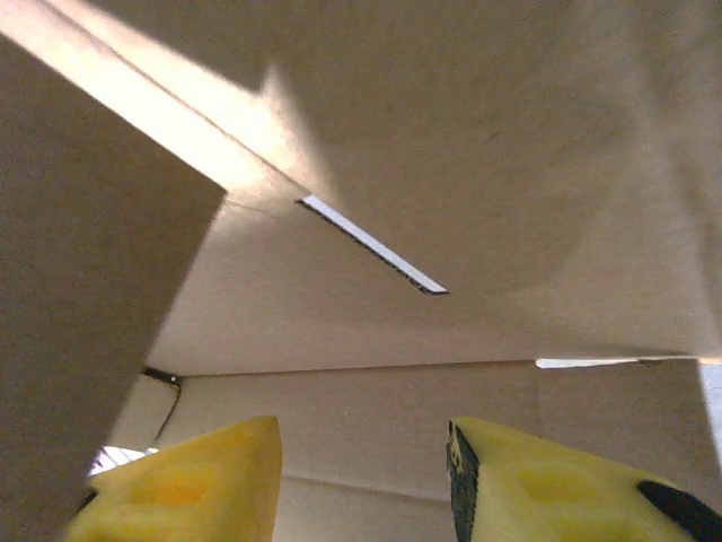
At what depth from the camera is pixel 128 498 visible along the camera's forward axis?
6.2 centimetres

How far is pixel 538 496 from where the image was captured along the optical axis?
2.74 inches

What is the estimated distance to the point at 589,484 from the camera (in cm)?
6.5

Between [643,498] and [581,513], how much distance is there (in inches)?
0.40

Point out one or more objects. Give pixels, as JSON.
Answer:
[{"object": "slit", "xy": [372, 242]}, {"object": "inner cardboard", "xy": [372, 408]}]

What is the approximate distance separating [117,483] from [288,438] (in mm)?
136

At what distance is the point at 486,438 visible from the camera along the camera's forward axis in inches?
3.08

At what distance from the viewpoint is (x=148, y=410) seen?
242mm

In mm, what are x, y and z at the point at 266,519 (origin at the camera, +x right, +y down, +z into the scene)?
(-17, 46, 82)

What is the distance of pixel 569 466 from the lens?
69mm

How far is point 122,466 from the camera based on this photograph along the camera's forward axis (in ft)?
0.231

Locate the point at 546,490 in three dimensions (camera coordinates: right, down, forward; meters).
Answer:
(0.031, 0.035, 0.070)

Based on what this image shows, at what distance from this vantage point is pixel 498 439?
0.255ft

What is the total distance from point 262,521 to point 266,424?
17mm

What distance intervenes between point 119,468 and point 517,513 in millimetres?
60
